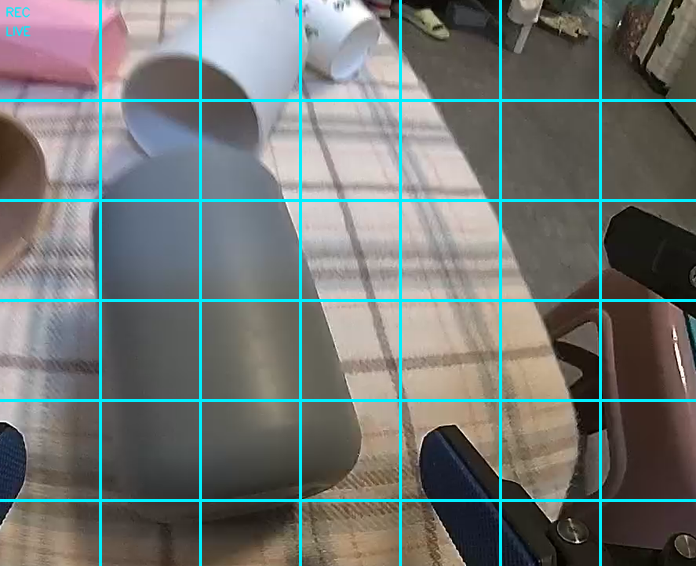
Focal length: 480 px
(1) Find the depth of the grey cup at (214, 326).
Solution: 10.7 cm
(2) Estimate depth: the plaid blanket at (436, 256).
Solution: 23.7 cm
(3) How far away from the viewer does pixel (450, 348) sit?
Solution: 20.8 cm
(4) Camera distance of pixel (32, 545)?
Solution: 11.7 cm
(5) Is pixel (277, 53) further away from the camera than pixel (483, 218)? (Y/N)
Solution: N
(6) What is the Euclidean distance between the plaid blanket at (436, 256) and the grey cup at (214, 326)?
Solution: 15.1 cm
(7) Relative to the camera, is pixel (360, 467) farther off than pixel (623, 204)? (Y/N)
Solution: N
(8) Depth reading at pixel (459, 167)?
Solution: 28.6 cm
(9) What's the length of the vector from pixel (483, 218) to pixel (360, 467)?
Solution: 15.6 cm
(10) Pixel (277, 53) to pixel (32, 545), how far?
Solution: 23.9 cm
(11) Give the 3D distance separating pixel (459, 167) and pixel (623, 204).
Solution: 130.1 cm
